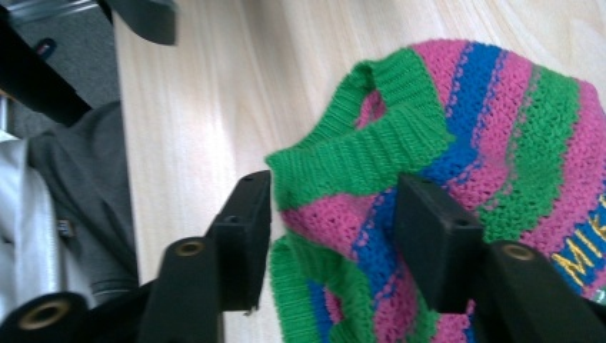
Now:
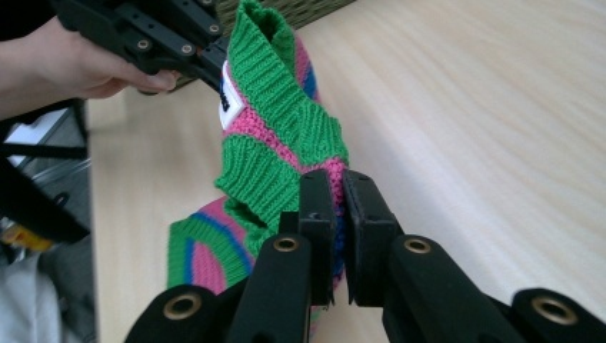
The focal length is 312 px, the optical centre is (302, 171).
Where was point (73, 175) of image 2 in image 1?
[61, 17]
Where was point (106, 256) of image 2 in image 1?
[150, 209]
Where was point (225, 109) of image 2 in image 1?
moved
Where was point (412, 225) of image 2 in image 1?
out of view
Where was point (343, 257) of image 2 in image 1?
on the gripper
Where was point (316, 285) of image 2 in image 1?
on the gripper
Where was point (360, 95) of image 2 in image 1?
out of view
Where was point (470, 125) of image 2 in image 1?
out of view
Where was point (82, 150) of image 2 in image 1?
out of view
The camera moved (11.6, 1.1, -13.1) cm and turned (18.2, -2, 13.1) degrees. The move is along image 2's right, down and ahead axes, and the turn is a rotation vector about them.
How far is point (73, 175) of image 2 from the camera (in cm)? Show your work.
Match in image 1: (61, 17)
Lens distortion: small
With the camera's turn undone = (61, 17) rotated by (-18.2, 2, -13.1) degrees = (79, 178)
Shift in x = 79 - 73 = 6 px, too small to triangulate
Depth ≈ 125.4 cm
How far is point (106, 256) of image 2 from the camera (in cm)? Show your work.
Match in image 1: (150, 209)
Lens distortion: small
With the camera's turn undone = (150, 209) rotated by (-18.2, 2, -13.1) degrees = (172, 352)
Shift in y = 352 - 256 = 96 px
Pixels from centre = 352 - 171 = 181 px
Depth = (focal length · move down - pixels from centre · move ahead) / shift = (312 · 1.1 - 181 · (-13.1)) / 96 = (343.2 - (-2371.1)) / 96 = 2714.3 / 96 = 28.3 cm
